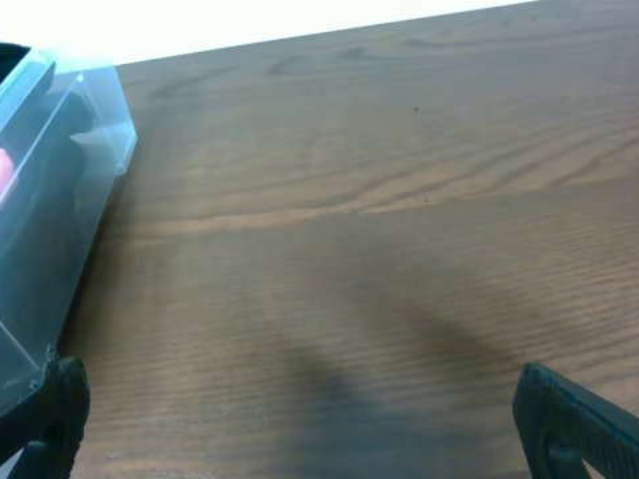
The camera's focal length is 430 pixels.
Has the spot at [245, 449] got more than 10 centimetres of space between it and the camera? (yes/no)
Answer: Yes
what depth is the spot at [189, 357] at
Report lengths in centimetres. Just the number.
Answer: 25.6
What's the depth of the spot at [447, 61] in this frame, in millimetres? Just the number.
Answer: 481
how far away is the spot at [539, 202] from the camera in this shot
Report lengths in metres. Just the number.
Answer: 0.320
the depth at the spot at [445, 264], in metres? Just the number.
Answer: 0.288
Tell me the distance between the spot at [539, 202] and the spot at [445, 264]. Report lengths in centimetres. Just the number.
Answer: 9.4
